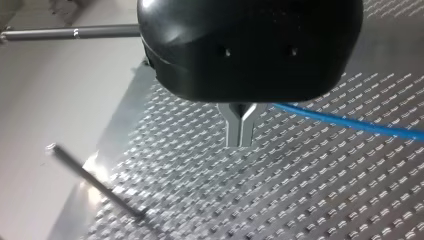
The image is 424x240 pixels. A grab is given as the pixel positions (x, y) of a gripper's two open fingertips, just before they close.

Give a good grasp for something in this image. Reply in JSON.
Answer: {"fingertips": [[59, 192], [86, 142]]}

